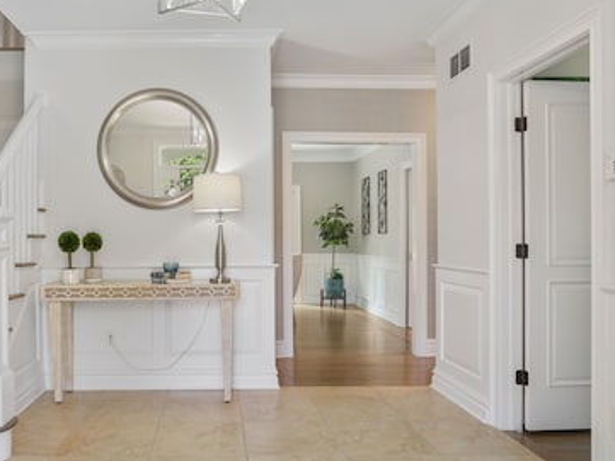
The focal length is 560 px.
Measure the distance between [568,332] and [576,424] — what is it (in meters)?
0.55

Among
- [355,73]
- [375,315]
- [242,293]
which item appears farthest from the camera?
[375,315]

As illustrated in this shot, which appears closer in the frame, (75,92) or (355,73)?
(75,92)

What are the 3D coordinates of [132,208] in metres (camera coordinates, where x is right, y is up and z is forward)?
(-1.32, 0.17, 4.08)

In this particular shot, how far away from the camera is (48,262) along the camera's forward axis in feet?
12.9

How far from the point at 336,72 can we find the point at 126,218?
7.88ft

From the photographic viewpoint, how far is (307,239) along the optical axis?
10124mm

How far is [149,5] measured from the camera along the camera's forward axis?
3.55m

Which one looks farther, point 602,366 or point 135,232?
point 135,232

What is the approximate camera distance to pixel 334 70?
5.21 metres

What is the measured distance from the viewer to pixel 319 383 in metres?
4.35

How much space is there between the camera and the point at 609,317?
8.36 ft

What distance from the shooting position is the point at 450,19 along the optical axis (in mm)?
4068

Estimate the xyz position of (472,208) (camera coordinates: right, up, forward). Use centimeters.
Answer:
(103, 14, 381)

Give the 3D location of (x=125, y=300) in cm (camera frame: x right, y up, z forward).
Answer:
(-129, -49, 381)

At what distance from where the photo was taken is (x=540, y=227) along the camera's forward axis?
11.4 feet

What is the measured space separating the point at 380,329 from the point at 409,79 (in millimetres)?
3116

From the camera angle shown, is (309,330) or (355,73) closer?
(355,73)

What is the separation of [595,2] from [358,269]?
723 cm

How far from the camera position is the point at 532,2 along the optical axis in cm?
316

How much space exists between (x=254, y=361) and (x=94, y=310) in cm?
125

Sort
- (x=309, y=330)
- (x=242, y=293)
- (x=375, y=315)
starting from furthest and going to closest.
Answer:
(x=375, y=315)
(x=309, y=330)
(x=242, y=293)

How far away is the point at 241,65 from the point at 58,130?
144 centimetres
